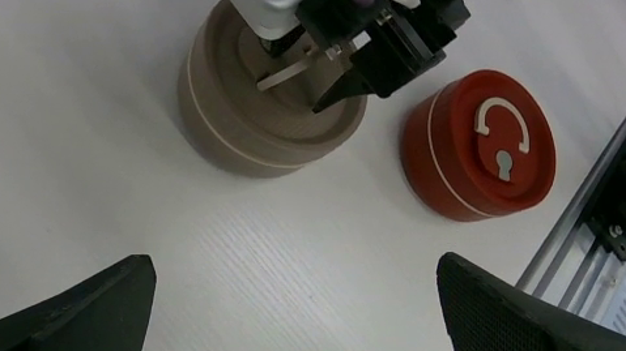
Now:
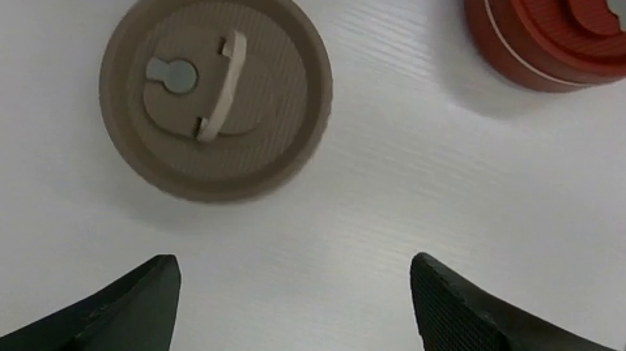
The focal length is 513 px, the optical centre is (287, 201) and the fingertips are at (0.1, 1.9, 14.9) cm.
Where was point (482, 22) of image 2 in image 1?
[422, 152]
